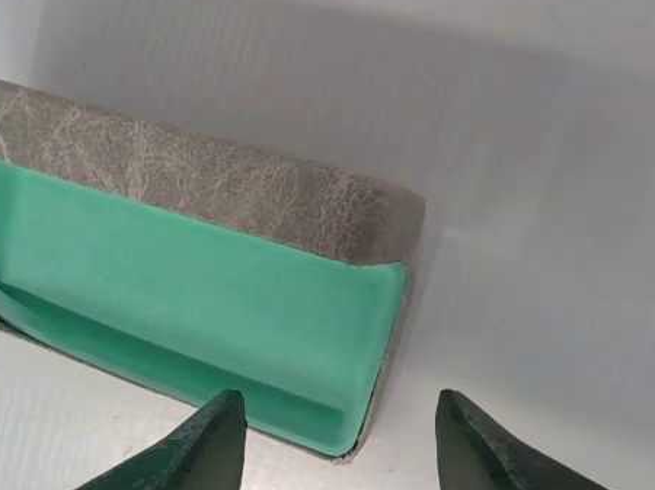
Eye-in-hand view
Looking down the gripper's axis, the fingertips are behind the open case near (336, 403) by 3.0 cm.
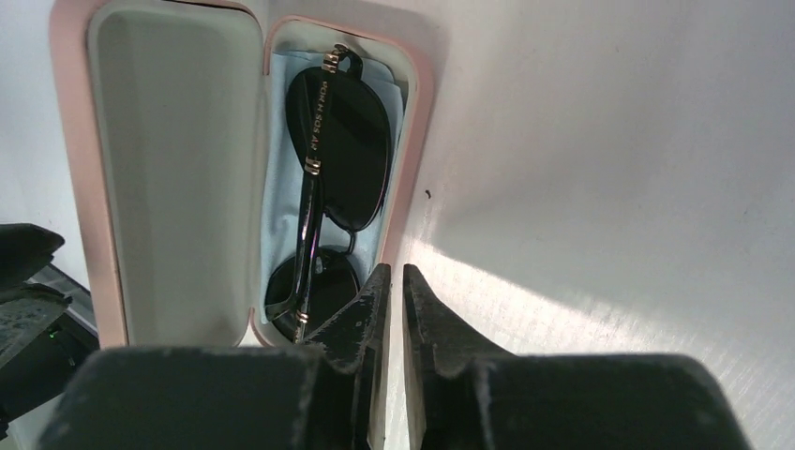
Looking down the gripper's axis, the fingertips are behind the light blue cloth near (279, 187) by 3.8 cm.
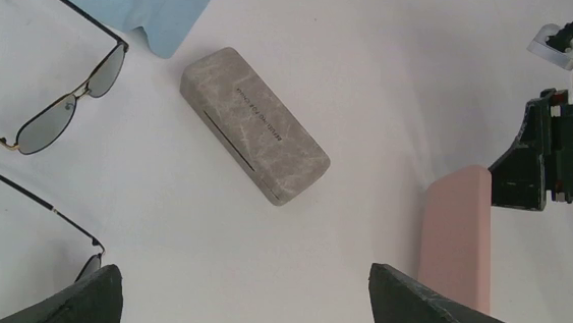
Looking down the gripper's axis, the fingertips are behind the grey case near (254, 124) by 25.3 cm.
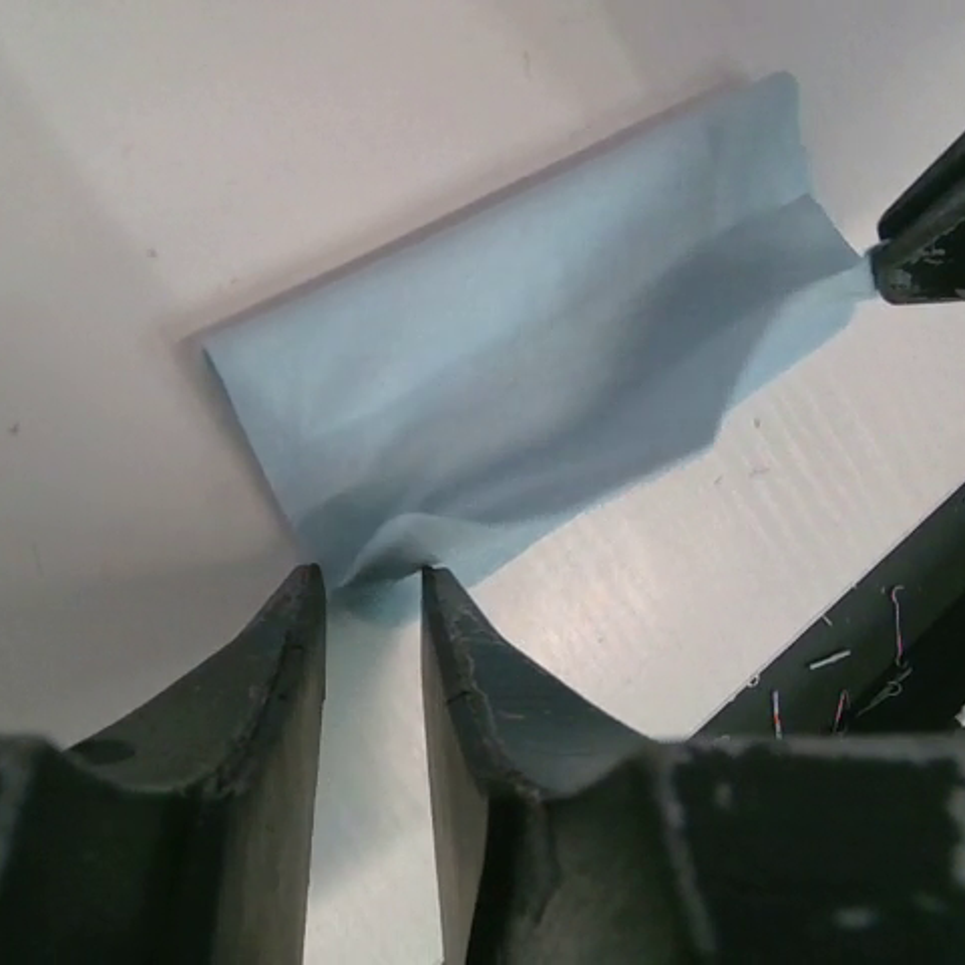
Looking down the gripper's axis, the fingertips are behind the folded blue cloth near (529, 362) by 4.4 cm.
